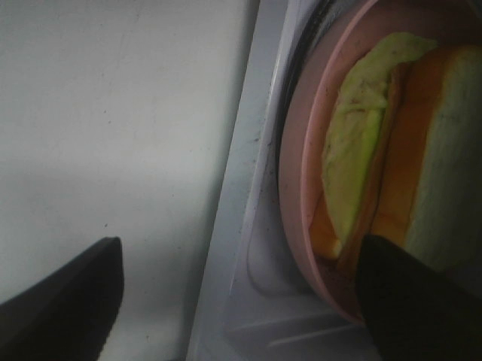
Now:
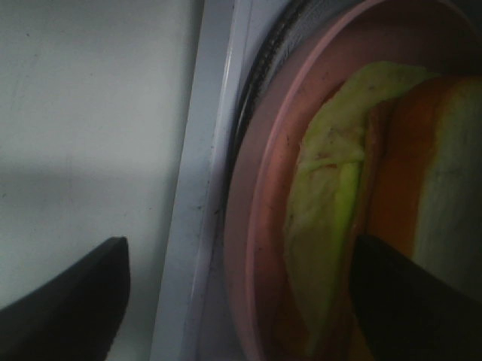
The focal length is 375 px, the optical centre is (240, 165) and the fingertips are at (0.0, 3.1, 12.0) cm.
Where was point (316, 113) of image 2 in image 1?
[352, 68]
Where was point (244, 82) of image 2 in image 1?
[296, 44]
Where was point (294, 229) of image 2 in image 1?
[330, 156]
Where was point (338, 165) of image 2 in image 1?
[366, 110]
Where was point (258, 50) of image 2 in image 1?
[309, 18]
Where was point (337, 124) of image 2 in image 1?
[367, 78]
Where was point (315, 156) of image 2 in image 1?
[349, 101]
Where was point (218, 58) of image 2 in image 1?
[278, 16]
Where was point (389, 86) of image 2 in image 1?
[407, 52]
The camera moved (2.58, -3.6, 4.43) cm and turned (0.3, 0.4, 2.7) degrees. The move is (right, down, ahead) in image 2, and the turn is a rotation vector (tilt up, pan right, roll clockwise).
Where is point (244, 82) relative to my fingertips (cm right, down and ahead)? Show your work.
In image 1: (296, 44)
Lens distortion: small
Corrected for the turn = (296, 44) rotated by (-0.3, -0.4, -2.7) degrees = (288, 44)
Shift in x = 288 - 244 = 44 px
Pixels from centre = 288 - 240 = 48 px
Depth = (focal length * move right - pixels from centre * move ahead) / shift = (375 * 2.58 - 48 * 4.43) / 44 = (967.5 - 212.64) / 44 = 754.86 / 44 = 17.2 cm
Right of the camera = (x - centre x) * depth / focal length = (244 - 240) * 17.2 / 375 = 0.2 cm
Down from the camera = (y - centre y) * depth / focal length = (82 - 165) * 17.2 / 375 = -3.8 cm
From the fingertips = (right, down, depth) - fingertips = (0.2, -3.8, 17.2) - (0.0, 3.1, 12.0) = (0.2, -6.9, 5.2) cm
If I closed now, would that point be between the fingertips? no
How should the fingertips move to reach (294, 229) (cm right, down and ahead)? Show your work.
In image 1: (330, 156)
Lens distortion: small
Corrected for the turn = (330, 156) rotated by (-0.3, -0.4, -2.7) degrees = (327, 154)
Shift in y = 154 - 229 = -75 px
Pixels from centre = 154 - 165 = -11 px
Depth = (focal length * move down - pixels from centre * move ahead) / shift = (375 * (-3.6) - (-11) * 4.43) / (-75) = (-1350 - (-48.73)) / (-75) = -1301.27 / (-75) = 17.4 cm
Right of the camera = (x - centre x) * depth / focal length = (294 - 240) * 17.4 / 375 = 2.5 cm
Down from the camera = (y - centre y) * depth / focal length = (229 - 165) * 17.4 / 375 = 3.0 cm
From the fingertips = (right, down, depth) - fingertips = (2.5, 3.0, 17.4) - (0.0, 3.1, 12.0) = (2.5, -0.1, 5.4) cm
If I closed now, would that point be between the fingertips? no
